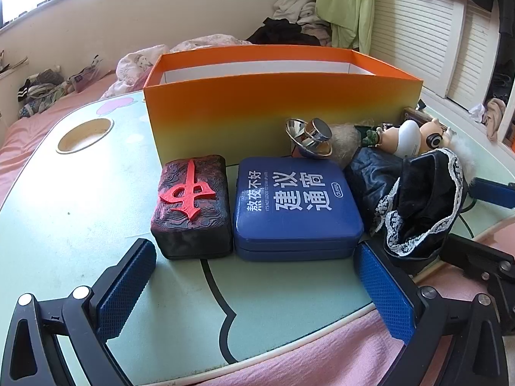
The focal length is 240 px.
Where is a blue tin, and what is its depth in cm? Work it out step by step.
Pixel: (295, 206)
Edges: (234, 209), (357, 209)
Size in pixels = 357 - 234 = 123 px
True size ≈ 6.3 cm
Depth = focal length × true size / size in pixels = 240 × 6.3 / 123 = 12.3 cm
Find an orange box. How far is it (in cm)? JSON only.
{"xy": [277, 106], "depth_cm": 15.1}
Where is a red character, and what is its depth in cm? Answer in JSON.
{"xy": [191, 206], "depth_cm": 10.6}
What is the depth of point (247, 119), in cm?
15.2
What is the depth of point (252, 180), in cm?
12.8
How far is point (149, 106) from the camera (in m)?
0.130
